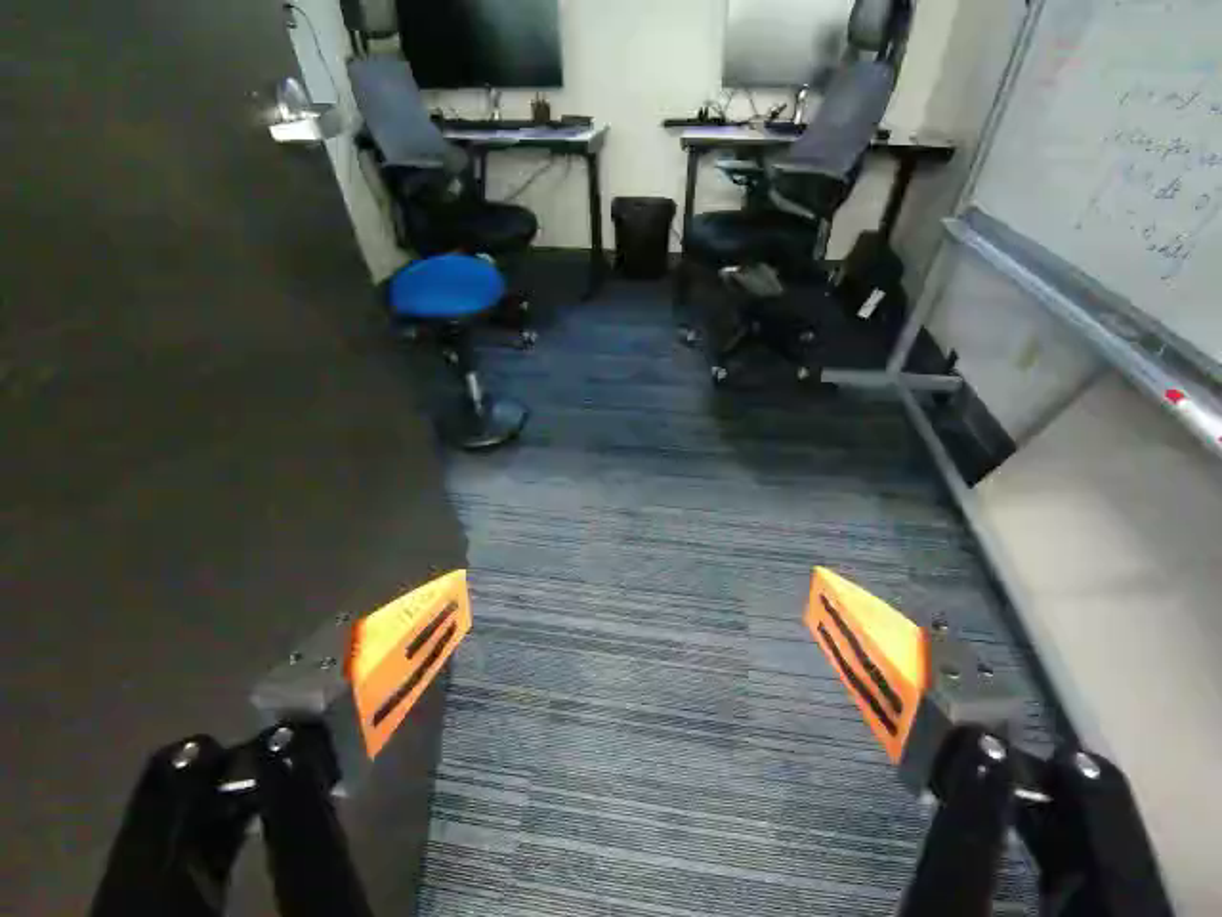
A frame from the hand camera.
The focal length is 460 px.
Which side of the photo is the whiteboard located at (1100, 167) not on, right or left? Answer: left
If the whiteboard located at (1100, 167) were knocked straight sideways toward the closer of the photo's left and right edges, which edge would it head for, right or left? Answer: right
